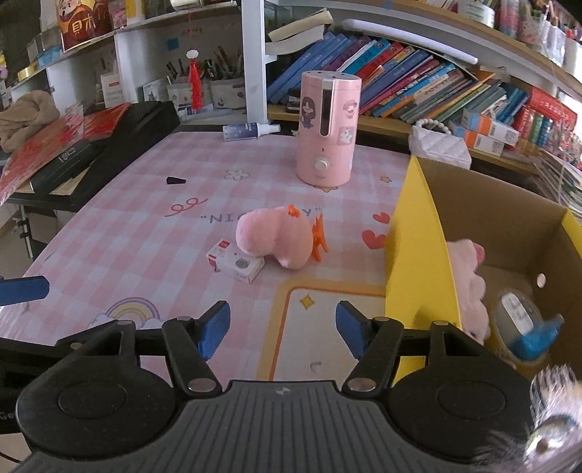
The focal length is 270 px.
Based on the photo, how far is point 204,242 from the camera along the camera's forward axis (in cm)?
31.2

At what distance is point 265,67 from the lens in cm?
47.1

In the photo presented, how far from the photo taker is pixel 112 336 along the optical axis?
0.239 feet

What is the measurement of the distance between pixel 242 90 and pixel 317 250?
56.7cm

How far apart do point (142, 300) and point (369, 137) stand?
1.745 feet

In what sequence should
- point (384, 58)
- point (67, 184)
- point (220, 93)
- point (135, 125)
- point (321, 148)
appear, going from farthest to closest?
1. point (220, 93)
2. point (135, 125)
3. point (384, 58)
4. point (67, 184)
5. point (321, 148)

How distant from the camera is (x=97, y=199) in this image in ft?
1.270

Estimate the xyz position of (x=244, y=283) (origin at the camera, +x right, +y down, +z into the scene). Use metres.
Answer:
(-0.036, 0.042, 0.270)

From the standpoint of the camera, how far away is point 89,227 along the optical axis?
334mm

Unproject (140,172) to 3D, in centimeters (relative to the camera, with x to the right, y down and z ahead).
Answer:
(-26.0, -12.7, 44.6)

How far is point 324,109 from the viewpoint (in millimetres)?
314

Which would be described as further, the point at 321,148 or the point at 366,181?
the point at 366,181

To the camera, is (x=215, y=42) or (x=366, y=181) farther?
(x=215, y=42)

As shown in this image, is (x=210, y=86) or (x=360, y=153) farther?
(x=210, y=86)

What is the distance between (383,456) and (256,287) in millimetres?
235

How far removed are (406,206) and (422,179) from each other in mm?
42

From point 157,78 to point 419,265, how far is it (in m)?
0.914

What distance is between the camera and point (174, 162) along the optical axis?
470mm

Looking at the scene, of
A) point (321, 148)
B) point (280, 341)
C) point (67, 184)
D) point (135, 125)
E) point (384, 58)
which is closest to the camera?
point (280, 341)

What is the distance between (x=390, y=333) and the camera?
0.263 ft

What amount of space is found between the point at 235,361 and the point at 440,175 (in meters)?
0.255

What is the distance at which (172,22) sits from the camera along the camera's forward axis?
1.879 ft

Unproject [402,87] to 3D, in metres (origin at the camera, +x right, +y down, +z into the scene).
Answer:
(0.270, -0.341, 0.488)
